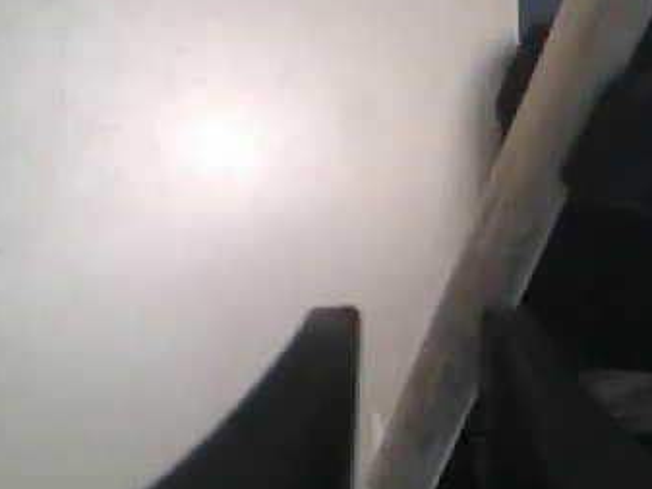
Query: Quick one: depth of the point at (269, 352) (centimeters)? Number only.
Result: 10.3
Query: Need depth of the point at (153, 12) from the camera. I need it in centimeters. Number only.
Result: 37.4
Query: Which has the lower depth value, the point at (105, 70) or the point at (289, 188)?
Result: point at (105, 70)
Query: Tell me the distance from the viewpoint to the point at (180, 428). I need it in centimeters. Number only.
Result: 40.6
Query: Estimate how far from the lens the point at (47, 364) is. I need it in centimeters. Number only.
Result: 33.3
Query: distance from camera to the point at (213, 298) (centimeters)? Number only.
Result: 42.3
